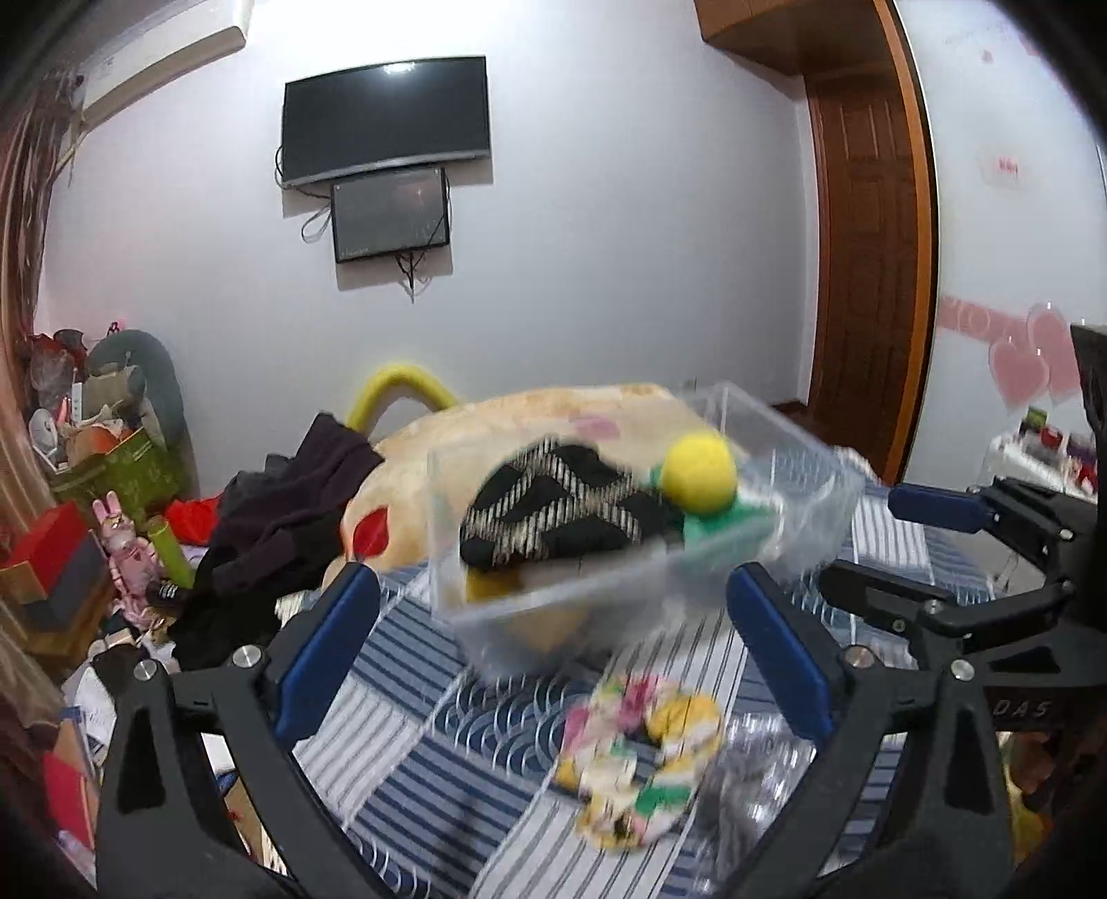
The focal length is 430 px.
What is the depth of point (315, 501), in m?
0.682
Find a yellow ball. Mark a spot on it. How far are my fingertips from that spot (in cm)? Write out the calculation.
Where the fingertips would meet: at (553, 558), depth ≈ 13.1 cm
Yellow ball: at (697, 469), depth ≈ 23.2 cm
Forward = object depth - fingertip depth = 23.2 - 13.1 = 10.1 cm
Right of the fingertips ≈ 8.1 cm
Down from the fingertips ≈ -2.2 cm
Total distance = sqrt(forward^2 + right^2 + down^2) = sqrt(10.1^2 + 8.1^2 + (-2.2)^2) = 13.1 cm
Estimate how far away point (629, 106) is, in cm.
128.5
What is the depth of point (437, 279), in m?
1.368
